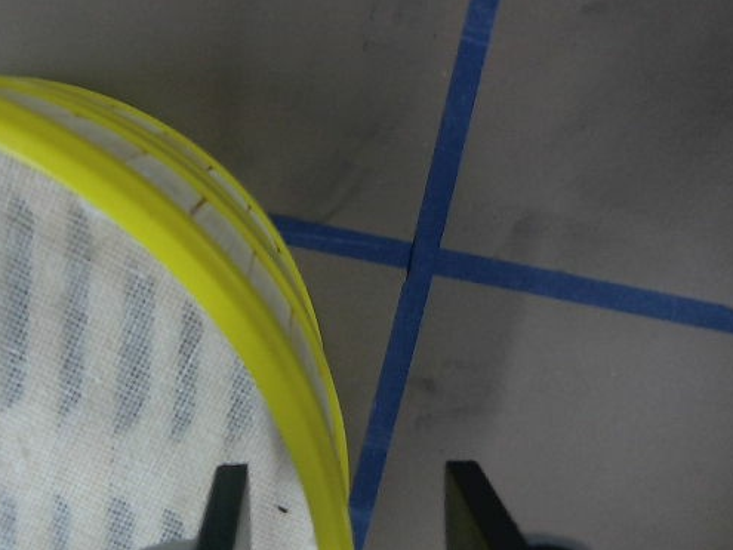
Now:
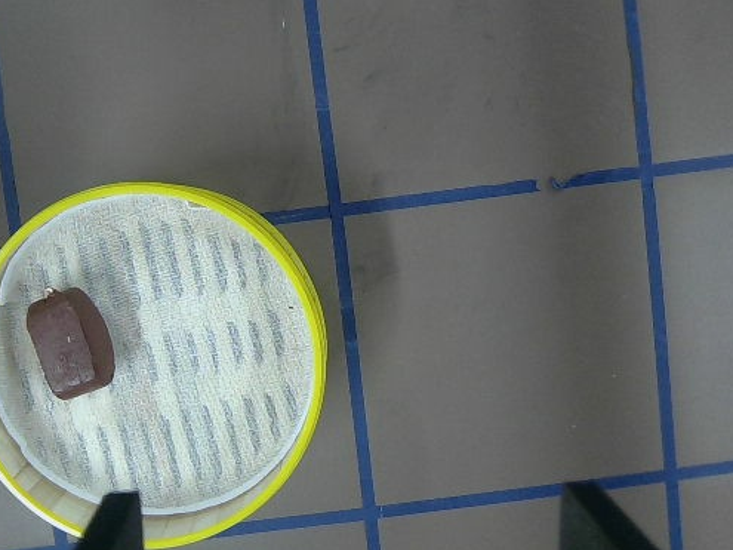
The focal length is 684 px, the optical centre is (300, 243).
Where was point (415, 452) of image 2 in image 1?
out of view
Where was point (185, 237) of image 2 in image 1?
[68, 263]
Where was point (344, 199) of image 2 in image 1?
[447, 242]
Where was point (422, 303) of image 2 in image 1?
[519, 482]
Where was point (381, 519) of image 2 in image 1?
out of view
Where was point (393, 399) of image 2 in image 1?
out of view
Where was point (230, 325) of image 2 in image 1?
[119, 509]
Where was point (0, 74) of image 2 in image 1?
out of view
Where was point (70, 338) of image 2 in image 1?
out of view
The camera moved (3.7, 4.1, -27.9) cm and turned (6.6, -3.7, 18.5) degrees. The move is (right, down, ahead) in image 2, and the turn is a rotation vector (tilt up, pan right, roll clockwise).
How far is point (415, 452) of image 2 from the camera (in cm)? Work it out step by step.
Same point in image 1: out of view, so can't triangulate
Depth ≈ 53.5 cm
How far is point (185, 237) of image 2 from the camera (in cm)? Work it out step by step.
Same point in image 1: (68, 263)
Lens distortion: small
Without the rotation = (68, 263) rotated by (-6.6, 3.7, -18.5) degrees = (143, 406)
Shift in y = 406 - 237 = 169 px
Pixels from centre = 406 - 243 = 163 px
Depth = (focal length × move down - pixels from centre × move ahead) / shift = (684 × 4.1 - 163 × (-27.9)) / 169 = (2804.4 - (-4547.7)) / 169 = 7352.1 / 169 = 43.5 cm
